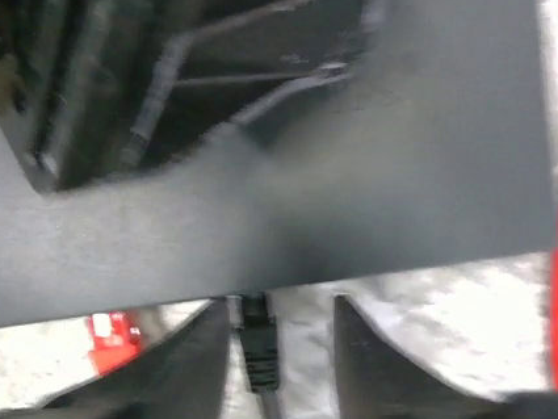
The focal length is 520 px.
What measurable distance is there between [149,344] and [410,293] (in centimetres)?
8.6

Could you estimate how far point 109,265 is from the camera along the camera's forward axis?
0.14 metres

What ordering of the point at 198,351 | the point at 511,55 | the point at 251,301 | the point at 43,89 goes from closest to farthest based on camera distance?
the point at 43,89 → the point at 198,351 → the point at 511,55 → the point at 251,301

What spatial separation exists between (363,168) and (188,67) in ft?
0.21

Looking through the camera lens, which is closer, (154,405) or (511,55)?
(154,405)

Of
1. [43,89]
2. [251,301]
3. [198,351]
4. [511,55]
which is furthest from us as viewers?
[251,301]

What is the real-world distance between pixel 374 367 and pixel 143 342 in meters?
0.10

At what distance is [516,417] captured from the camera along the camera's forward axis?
3.2 cm

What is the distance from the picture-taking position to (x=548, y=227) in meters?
0.14

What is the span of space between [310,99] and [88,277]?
7.6 centimetres

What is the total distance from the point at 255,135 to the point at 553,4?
0.10 metres

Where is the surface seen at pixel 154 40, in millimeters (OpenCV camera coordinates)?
(-13, -18, 56)

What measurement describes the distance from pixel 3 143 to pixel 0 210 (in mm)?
18

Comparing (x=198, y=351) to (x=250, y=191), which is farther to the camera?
(x=250, y=191)

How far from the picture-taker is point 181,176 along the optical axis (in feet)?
0.45

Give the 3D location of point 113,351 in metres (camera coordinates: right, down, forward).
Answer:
(-0.052, 0.044, 0.160)

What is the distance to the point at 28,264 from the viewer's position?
0.462 ft

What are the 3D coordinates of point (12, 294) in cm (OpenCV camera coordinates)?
(-7.3, 2.3, 14.1)

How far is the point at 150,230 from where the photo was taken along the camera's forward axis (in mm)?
139

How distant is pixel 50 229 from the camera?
14.0 cm

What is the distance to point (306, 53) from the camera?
0.10m

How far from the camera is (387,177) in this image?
138 mm

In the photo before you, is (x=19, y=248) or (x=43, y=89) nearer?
(x=43, y=89)
